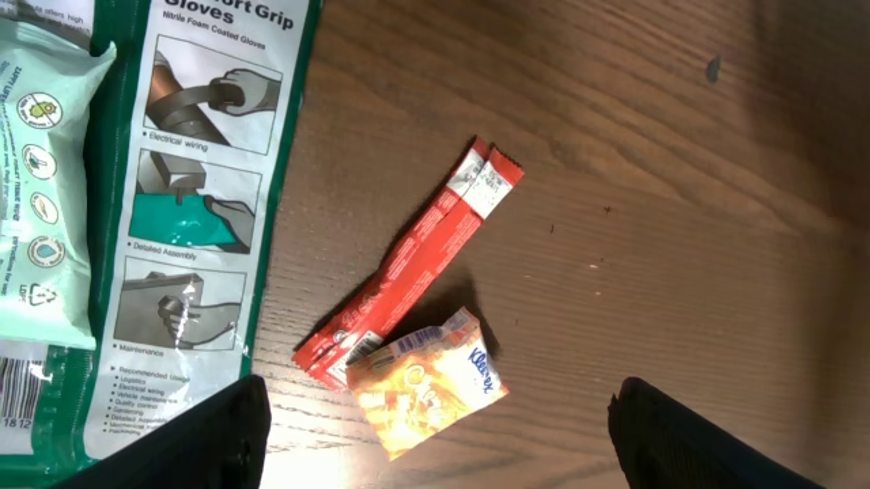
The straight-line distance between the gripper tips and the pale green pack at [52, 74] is 0.18 m.
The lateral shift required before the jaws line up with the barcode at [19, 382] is 0.18 m left.
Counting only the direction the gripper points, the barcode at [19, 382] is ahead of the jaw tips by 0.07 m.
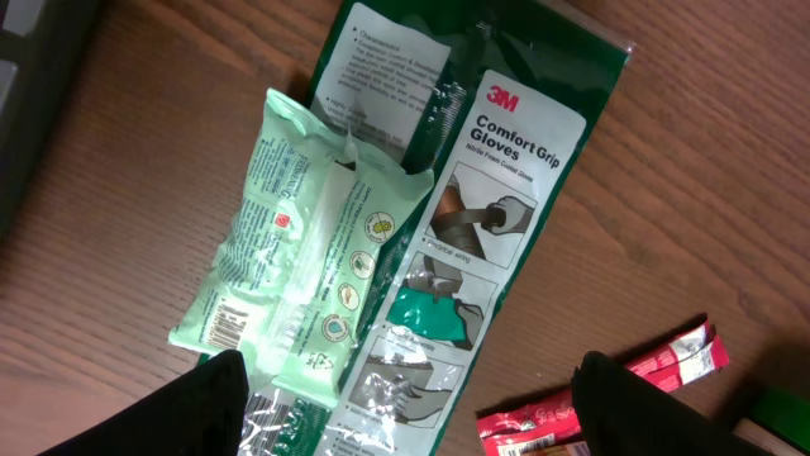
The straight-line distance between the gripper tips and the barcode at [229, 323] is 0.12 m.
